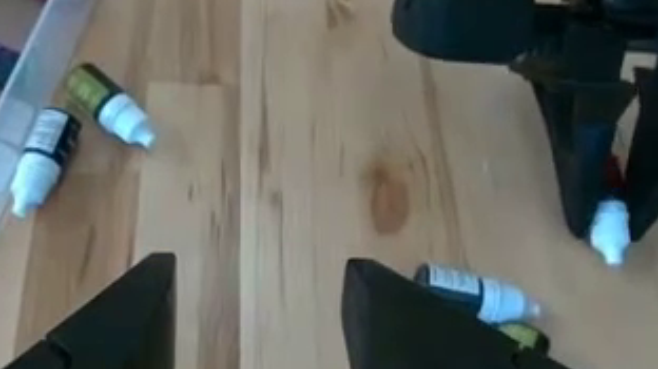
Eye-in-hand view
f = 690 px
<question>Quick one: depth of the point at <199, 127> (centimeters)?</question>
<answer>32.8 cm</answer>
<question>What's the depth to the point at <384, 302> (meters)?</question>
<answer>0.092 m</answer>
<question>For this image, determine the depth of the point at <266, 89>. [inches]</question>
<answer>13.6 in</answer>
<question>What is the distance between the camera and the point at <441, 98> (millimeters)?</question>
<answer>361 mm</answer>
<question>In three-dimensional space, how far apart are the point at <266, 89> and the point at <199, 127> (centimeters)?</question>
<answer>4.1 cm</answer>
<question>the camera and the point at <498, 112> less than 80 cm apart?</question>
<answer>yep</answer>
